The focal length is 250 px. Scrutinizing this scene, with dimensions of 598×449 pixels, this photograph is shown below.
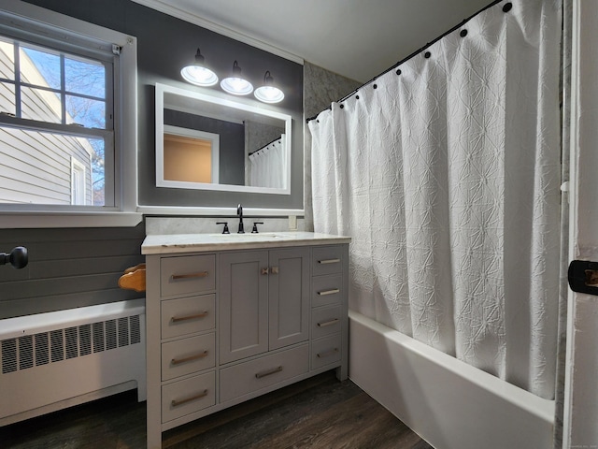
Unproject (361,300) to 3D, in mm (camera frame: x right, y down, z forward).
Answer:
(422, 517, 1724)

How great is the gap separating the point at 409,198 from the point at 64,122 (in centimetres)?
198

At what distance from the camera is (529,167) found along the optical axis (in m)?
0.95

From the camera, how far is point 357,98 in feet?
5.65

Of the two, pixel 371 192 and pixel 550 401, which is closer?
pixel 550 401

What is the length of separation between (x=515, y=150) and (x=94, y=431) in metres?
2.26

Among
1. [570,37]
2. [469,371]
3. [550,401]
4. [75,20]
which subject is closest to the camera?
[570,37]

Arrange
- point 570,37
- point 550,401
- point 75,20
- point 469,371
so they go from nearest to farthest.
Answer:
1. point 570,37
2. point 550,401
3. point 469,371
4. point 75,20

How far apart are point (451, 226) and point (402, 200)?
1.02ft

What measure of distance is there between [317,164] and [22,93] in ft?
5.90

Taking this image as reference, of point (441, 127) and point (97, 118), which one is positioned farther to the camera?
point (97, 118)

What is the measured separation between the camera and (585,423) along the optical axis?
463 mm

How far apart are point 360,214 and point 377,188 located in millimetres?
240

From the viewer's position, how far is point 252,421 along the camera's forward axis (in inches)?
51.6

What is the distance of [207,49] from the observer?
1792mm

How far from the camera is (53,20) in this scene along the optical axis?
136 cm

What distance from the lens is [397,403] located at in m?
1.34

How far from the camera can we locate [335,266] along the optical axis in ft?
5.13

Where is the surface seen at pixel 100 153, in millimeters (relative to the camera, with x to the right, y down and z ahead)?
(-1203, -428, 1540)

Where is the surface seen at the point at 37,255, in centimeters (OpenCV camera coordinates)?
(-139, 17, 136)

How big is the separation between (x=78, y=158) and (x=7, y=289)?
2.53 feet

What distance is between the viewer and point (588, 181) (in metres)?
0.46

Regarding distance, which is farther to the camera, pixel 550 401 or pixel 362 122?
pixel 362 122
